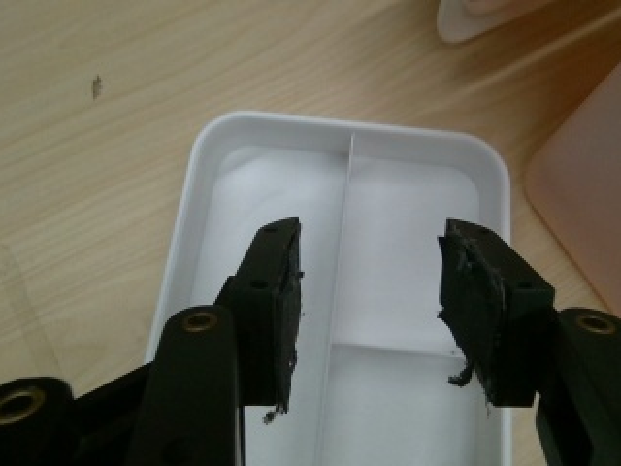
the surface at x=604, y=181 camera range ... 6.6 inches
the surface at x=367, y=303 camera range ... 8.4 inches
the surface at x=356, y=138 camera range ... 9.0 inches
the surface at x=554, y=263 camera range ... 8.5 inches
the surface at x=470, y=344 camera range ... 3.4 inches
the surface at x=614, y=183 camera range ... 6.4 inches
